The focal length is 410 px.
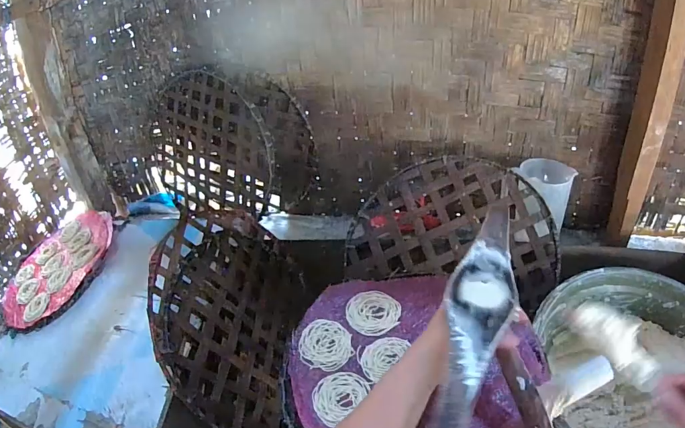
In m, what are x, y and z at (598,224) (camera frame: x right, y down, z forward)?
(0.592, 0.012, 0.829)

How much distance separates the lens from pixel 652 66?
0.541m

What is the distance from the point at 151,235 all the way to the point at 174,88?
344 mm

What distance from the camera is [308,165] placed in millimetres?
939

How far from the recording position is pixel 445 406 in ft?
0.818

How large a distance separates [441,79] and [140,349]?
0.700m

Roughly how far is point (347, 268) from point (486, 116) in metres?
0.397

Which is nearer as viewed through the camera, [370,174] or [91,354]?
[91,354]

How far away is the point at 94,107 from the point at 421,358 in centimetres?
112.4

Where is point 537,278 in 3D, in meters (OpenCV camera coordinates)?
(0.367, 0.120, 0.711)

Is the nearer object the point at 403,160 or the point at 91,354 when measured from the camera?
the point at 91,354

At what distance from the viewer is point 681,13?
429 millimetres

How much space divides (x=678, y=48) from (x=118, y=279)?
1.084 metres

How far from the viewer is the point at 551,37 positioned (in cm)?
61.1

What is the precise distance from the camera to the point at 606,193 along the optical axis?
2.546ft

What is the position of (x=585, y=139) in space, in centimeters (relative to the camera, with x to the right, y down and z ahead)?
(47.5, -16.3, 71.4)

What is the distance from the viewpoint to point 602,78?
62.7 centimetres

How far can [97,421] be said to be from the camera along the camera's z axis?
0.479m

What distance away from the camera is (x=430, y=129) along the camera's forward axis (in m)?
0.807

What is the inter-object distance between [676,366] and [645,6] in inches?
25.86
